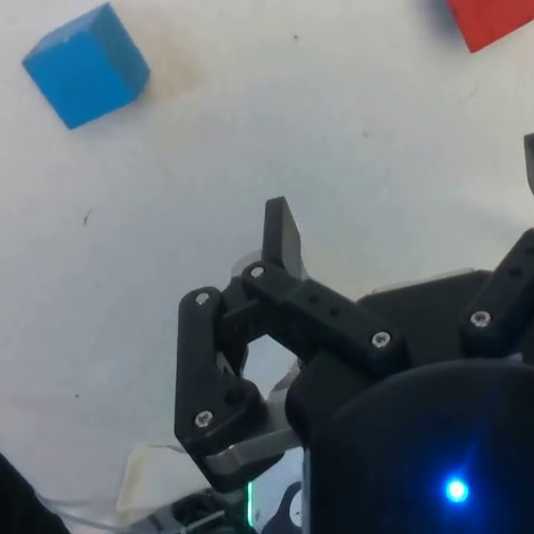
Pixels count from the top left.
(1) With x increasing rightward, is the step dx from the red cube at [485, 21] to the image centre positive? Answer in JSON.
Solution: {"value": "no"}
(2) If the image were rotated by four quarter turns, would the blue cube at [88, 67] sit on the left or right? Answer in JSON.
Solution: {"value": "left"}
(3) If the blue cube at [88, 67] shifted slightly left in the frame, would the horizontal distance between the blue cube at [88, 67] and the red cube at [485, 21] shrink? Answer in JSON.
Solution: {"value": "no"}
